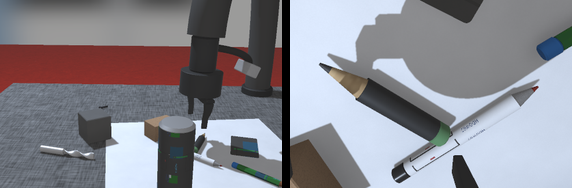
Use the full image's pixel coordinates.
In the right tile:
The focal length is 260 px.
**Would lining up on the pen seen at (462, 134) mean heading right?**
Yep.

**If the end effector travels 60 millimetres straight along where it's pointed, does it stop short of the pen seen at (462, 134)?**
Nope.

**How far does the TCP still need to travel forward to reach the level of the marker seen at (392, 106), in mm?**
Around 39 millimetres forward.

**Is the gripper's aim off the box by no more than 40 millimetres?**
Nope.

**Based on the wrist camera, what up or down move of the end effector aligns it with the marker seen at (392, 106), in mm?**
Go 10 millimetres up.

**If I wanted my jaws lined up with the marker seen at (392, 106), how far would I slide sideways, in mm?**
Roughly 9 millimetres to the right.

